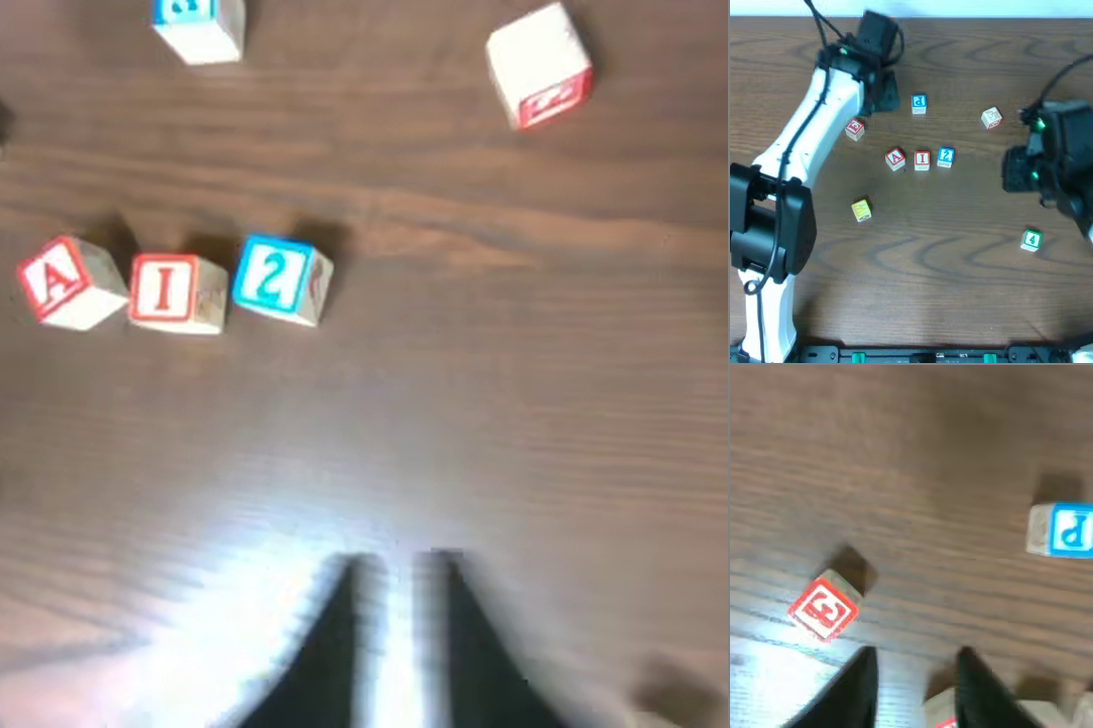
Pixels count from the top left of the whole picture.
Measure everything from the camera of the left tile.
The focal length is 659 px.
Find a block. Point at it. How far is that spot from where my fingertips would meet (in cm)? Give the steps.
Where the fingertips would meet: at (390, 602), depth: about 9.5 cm
Block: at (67, 281), depth: about 28.7 cm
Ahead = object depth - fingertip depth = 28.7 - 9.5 = 19.2 cm
Right of the fingertips: about -14.2 cm
Down from the fingertips: about -6.9 cm
Straight-line distance = sqrt(ahead^2 + right^2 + down^2) = sqrt(19.2^2 + (-14.2)^2 + (-6.9)^2) = 24.9 cm
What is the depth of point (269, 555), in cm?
29.0
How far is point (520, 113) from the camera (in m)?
0.269
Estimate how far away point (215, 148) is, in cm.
31.3
